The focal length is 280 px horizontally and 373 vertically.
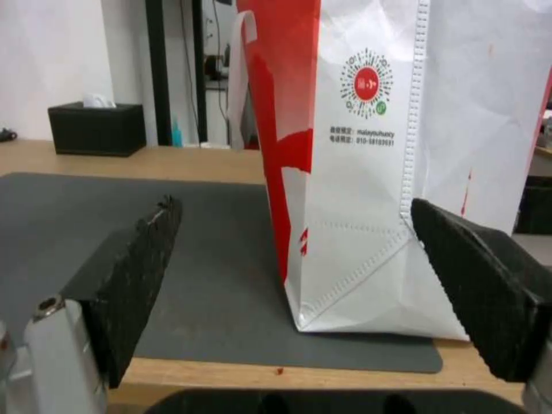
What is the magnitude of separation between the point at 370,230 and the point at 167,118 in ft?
2.995

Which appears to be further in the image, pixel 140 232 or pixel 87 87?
pixel 87 87

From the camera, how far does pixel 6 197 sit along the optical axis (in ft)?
1.748

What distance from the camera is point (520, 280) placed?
2.94 inches

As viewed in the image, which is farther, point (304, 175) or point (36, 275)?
point (36, 275)

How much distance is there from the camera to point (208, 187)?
602mm

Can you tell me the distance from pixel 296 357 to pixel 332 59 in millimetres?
213

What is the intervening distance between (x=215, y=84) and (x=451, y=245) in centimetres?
192.3

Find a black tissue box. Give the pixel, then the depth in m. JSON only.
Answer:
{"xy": [96, 127], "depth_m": 0.737}

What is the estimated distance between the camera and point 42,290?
33.7 centimetres

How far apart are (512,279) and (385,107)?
0.187m

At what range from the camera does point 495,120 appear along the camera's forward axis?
23.3cm

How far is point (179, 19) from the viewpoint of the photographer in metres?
1.169

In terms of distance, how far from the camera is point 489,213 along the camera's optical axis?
254 mm

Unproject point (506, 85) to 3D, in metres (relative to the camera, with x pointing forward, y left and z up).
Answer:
(0.228, -0.187, 0.073)

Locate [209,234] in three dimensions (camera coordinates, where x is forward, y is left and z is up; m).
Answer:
(0.448, 0.110, -0.036)

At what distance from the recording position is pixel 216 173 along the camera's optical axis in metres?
0.686

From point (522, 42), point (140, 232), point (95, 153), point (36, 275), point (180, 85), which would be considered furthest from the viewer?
point (180, 85)

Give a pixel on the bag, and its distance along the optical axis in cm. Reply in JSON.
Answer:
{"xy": [368, 172], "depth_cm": 25.2}
